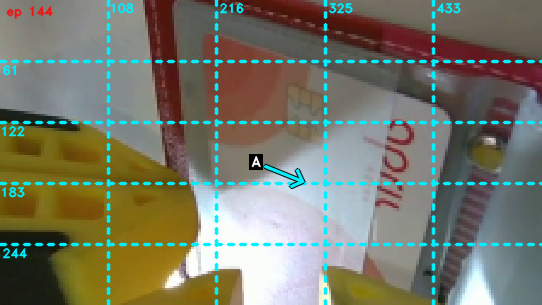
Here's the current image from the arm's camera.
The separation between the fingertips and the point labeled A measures 0.02 m.
